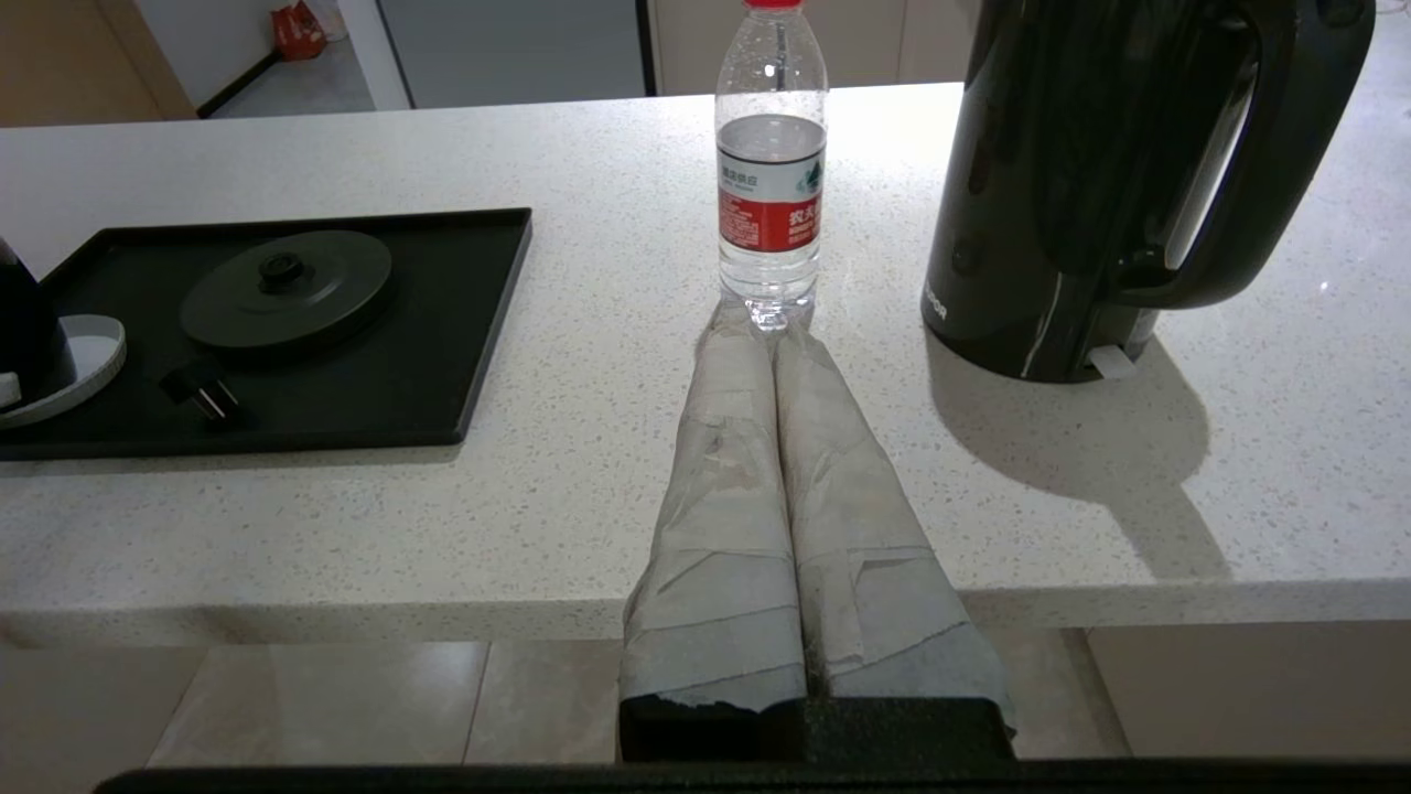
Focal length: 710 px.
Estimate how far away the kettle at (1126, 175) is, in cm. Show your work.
Physical size ≈ 15.3 cm
Edge pixels: (954, 141), (1294, 209)
Size in the image = √((1294 − 954)² + (209 − 141)²) = 347 px
Distance = focal length × physical size ÷ size in the image = 710 × 15.3 ÷ 347 = 31.3 cm
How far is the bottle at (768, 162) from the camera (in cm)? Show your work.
Physical size ≈ 5.8 cm
Edge pixels: (717, 161), (823, 165)
Size in the image = √((823 − 717)² + (165 − 161)²) = 106 px
Distance = focal length × physical size ÷ size in the image = 710 × 5.8 ÷ 106 = 38.8 cm
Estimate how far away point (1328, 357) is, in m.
0.41
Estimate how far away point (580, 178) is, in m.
0.61
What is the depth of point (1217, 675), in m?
0.85
